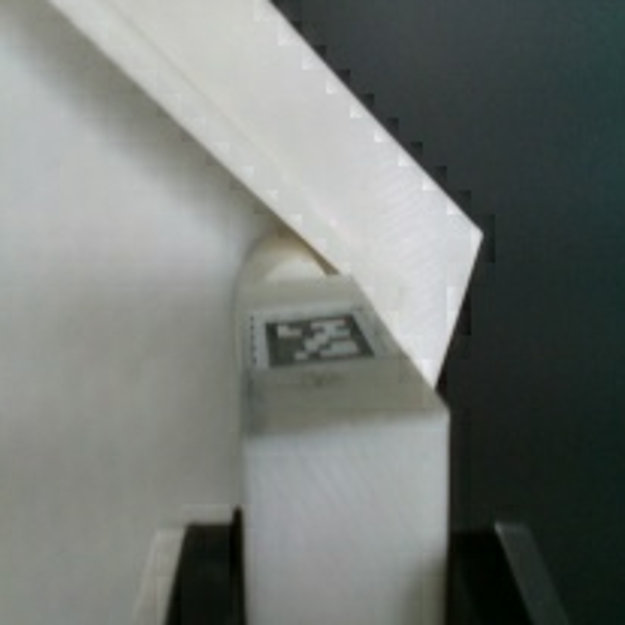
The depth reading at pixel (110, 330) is 15.3 cm.
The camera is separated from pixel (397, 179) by 14.0 cm.
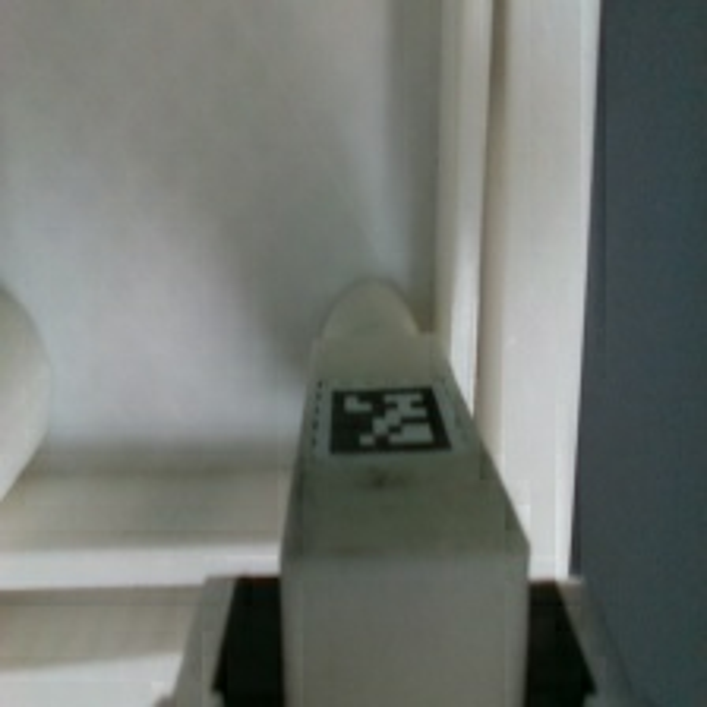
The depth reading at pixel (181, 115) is 13.7 cm.
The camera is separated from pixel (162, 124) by 13.8 cm.
